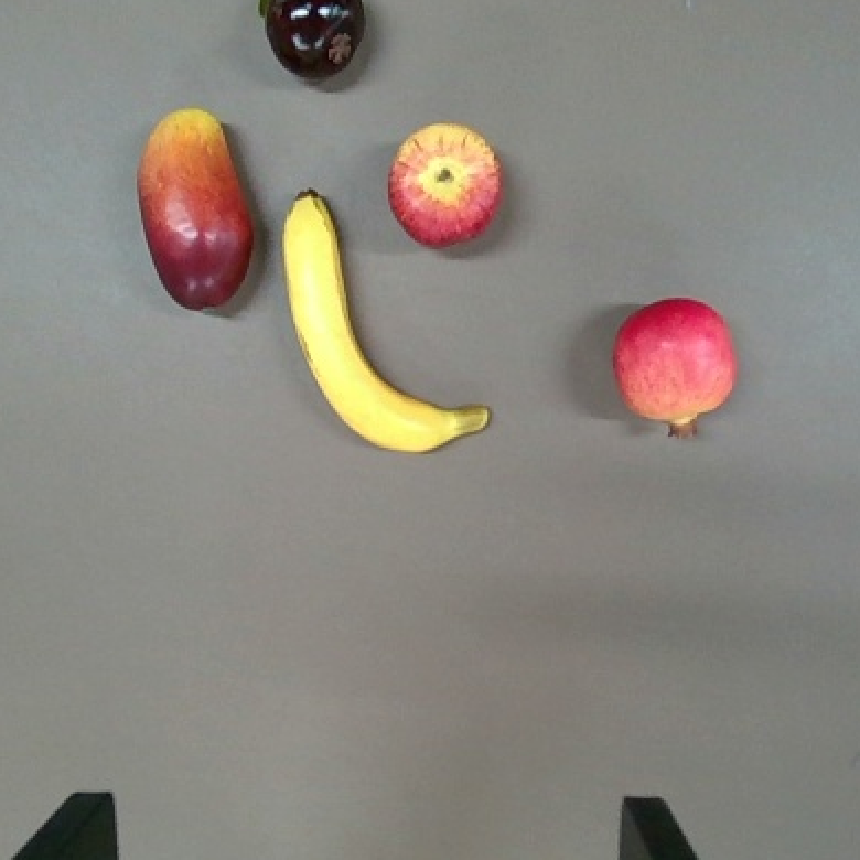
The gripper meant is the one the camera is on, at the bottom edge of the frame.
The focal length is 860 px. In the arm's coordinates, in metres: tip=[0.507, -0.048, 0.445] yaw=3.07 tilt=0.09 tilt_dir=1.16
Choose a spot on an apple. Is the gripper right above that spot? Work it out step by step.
Apple: pixel (446, 184)
Going straight down, the gripper lands at: (426, 496)
Error right in the picture ≈ 0.018 m
Error up in the picture ≈ 0.199 m
Picture right, in the arm's axes = (cos(yaw), sin(yaw)) = (cos(3.07), sin(3.07)) = (-0.997, 0.072)
Picture up, in the arm's axes = (-sin(yaw), cos(yaw)) = (-0.072, -0.997)
Move = error right × picture right + error up × picture up = 0.018 × (-0.997, 0.072) + 0.199 × (-0.072, -0.997) = (-0.032, -0.197) m
Target = tip + move = (0.507, -0.048) + (-0.032, -0.197) = (0.475, -0.245) m
Distance to move = √((-0.032)² + (-0.197)²) = 0.200 m
Lined up (within 0.02 m)? 0.200 ≥ 0.02, so no
